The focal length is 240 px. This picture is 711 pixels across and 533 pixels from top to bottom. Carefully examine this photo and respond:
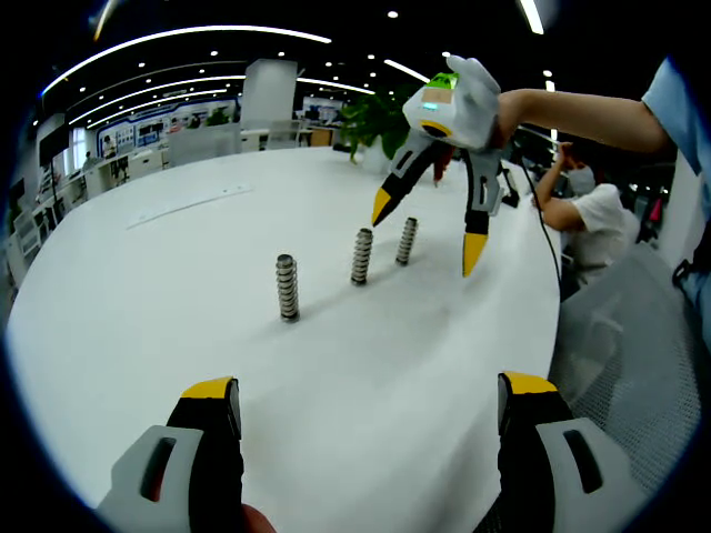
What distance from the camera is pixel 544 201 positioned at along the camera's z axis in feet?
2.39

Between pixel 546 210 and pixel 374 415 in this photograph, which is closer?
pixel 374 415

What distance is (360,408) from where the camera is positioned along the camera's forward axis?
0.14 metres

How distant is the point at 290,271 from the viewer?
16.4 centimetres

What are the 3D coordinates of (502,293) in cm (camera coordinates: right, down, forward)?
(17.7, 3.0, 26.9)

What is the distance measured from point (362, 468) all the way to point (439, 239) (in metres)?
0.34

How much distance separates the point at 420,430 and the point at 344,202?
1.308ft

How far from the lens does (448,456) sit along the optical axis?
110mm

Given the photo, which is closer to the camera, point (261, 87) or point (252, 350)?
point (252, 350)

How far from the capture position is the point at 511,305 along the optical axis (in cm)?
25.0

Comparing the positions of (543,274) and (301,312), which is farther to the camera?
(543,274)

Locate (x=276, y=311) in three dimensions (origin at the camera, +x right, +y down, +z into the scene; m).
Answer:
(-0.079, 0.036, 0.196)

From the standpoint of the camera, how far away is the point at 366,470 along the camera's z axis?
4.01 inches

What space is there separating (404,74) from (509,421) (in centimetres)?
667.9

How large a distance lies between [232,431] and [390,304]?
182mm

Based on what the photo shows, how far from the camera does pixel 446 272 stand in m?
0.29

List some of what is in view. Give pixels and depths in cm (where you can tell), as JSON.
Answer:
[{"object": "mesh chair", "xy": [622, 365]}, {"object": "pins", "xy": [288, 288], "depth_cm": 17.1}, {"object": "seated person", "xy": [589, 211]}]

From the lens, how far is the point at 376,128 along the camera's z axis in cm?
59.2
